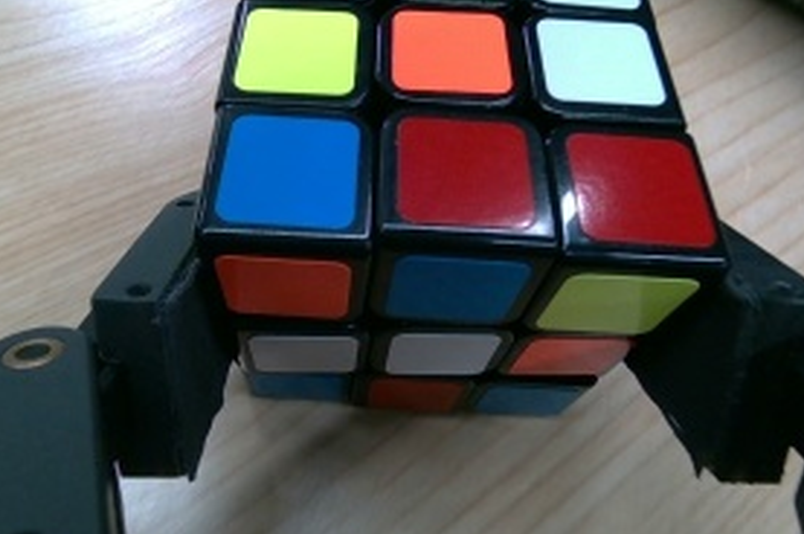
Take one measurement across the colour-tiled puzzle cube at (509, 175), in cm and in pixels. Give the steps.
Physical size ≈ 5.4 cm
Opposite edges: (212, 152), (707, 191)
Size in the image = √((707 - 212)² + (191 - 152)²) = 497 px
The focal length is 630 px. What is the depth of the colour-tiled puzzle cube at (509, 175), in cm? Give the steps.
Depth = focal length · physical size / size in the image = 630 · 5.4 / 497 = 6.8 cm
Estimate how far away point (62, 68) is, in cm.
15.3
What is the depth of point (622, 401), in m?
0.114
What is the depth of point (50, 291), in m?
0.121
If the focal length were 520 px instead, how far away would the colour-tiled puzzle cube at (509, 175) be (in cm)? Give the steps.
Depth = focal length · physical size / size in the image = 520 · 5.4 / 497 = 5.6 cm
